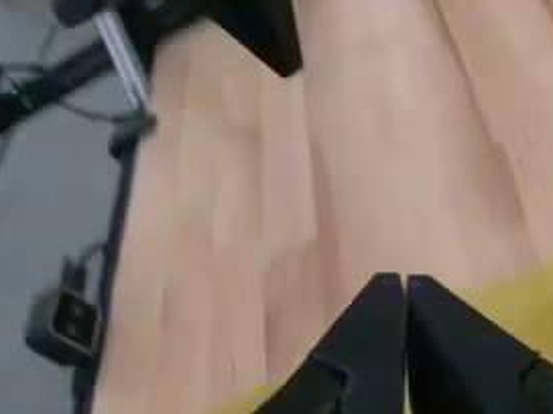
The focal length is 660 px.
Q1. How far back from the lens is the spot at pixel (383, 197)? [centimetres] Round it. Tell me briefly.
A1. Maybe 46 centimetres.

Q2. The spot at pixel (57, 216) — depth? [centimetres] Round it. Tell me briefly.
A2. Maybe 71 centimetres.

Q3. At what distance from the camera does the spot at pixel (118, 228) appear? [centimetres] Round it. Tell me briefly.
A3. Its depth is about 63 centimetres.

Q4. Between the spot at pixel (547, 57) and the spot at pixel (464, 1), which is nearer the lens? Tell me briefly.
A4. It's the spot at pixel (547, 57).

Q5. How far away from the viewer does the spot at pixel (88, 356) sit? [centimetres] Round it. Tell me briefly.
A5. I'd estimate 52 centimetres.

